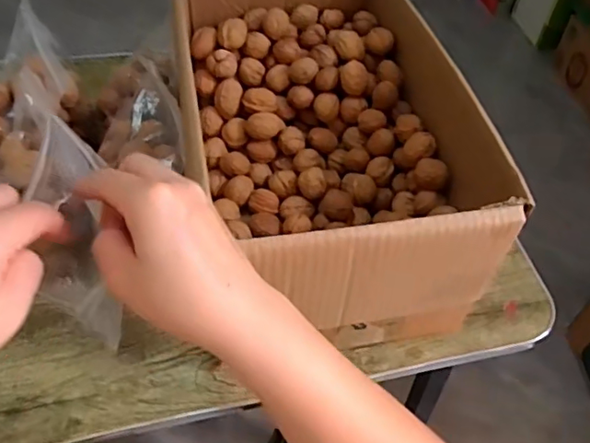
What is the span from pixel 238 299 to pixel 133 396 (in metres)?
0.256

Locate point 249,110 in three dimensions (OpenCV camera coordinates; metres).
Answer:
(-0.051, -0.125, 0.630)

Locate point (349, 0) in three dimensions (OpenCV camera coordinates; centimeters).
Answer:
(6.8, -27.8, 69.0)

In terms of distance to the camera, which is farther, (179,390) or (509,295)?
(509,295)

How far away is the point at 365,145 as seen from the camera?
2.051 ft

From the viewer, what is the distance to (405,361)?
0.534 metres

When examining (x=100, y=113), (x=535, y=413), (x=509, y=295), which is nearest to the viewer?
(x=509, y=295)

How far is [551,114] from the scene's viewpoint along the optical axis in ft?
5.817

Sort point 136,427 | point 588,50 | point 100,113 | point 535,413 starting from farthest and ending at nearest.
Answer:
1. point 588,50
2. point 535,413
3. point 100,113
4. point 136,427

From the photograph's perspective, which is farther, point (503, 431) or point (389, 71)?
point (503, 431)

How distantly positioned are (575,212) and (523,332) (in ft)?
3.883

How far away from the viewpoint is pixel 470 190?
1.690 feet

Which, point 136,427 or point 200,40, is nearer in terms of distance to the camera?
point 136,427

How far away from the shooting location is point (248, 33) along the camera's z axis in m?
0.646

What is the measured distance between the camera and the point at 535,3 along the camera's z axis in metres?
2.161

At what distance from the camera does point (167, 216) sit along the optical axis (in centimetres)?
30.2

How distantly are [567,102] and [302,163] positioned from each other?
154.8cm

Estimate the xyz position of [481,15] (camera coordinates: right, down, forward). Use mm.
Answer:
(818, -903, 2365)

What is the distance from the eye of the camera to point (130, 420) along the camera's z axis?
0.493 metres

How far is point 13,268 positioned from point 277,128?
36.5 centimetres

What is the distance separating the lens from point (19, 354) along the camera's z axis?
53.4 cm

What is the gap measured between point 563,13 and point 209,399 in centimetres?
212.2

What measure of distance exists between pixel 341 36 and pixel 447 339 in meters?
0.359
